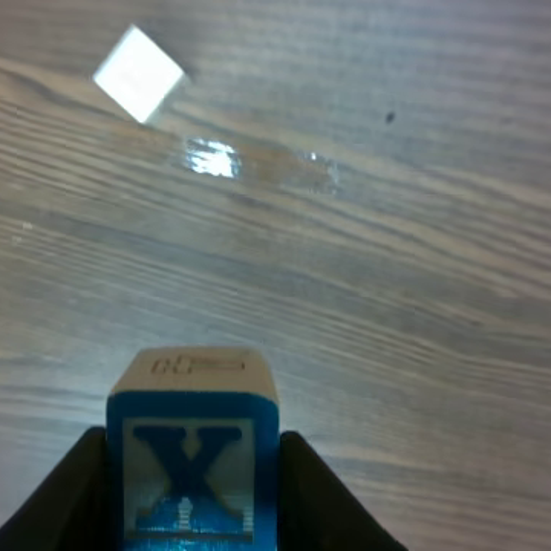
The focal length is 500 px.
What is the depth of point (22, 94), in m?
0.26
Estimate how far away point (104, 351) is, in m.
0.29
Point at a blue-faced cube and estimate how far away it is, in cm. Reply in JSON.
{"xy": [193, 395], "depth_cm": 8.1}
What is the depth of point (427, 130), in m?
0.24
